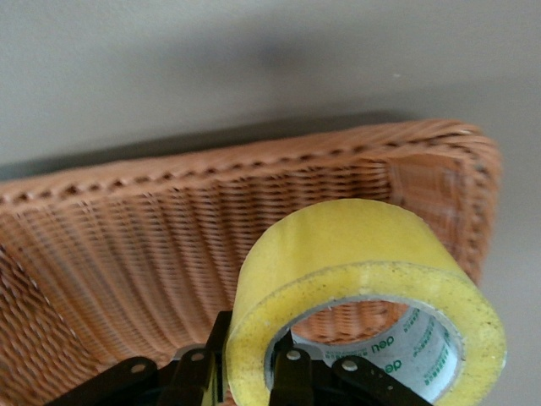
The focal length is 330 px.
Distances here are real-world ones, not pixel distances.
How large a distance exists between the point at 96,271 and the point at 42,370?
9.7cm

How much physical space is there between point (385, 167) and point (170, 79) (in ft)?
0.471

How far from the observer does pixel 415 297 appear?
0.376 feet

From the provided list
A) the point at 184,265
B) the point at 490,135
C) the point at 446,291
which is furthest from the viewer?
the point at 184,265

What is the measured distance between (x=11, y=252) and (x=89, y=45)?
0.162m

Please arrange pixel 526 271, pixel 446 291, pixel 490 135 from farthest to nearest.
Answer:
1. pixel 526 271
2. pixel 490 135
3. pixel 446 291

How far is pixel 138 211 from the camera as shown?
0.730 ft

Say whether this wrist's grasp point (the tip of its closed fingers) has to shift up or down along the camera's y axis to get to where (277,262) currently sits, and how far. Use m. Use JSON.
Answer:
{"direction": "up", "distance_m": 0.040}

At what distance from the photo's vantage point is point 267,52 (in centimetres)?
18.2

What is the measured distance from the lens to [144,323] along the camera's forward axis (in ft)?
0.929

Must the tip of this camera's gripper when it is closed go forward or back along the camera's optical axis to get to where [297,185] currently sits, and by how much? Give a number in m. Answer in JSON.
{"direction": "forward", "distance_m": 0.053}

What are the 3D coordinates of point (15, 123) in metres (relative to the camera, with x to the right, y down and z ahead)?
(-0.157, -0.051, 0.198)

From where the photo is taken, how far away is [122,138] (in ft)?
0.675

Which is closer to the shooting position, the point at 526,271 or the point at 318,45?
the point at 318,45

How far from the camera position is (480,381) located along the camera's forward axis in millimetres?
131

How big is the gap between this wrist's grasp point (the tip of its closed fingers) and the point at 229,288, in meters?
0.103

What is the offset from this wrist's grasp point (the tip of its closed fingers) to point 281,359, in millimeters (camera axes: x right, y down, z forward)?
(13, -8, -48)

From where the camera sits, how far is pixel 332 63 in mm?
187

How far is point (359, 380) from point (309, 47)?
0.164m

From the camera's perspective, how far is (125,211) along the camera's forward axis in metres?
0.222

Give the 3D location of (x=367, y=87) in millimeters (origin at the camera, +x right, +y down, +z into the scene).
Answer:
(56, -71, 194)

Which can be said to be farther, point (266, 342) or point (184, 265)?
point (184, 265)

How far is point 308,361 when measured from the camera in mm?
115

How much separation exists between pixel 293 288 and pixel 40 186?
0.141 m

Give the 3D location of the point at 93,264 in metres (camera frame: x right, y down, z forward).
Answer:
(-0.136, 0.044, 0.246)

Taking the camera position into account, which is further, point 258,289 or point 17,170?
point 17,170

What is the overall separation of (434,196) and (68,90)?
0.223m
